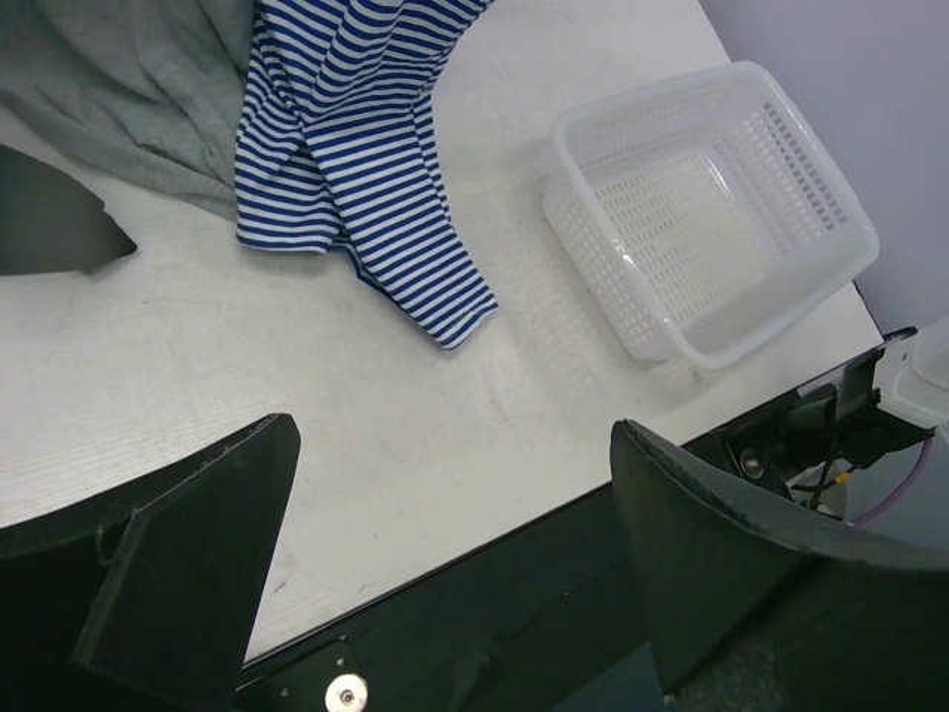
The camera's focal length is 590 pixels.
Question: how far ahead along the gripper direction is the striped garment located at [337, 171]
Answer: 31.3 cm

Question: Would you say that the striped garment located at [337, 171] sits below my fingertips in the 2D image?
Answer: no

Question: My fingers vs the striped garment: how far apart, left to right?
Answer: left by 10.3 cm

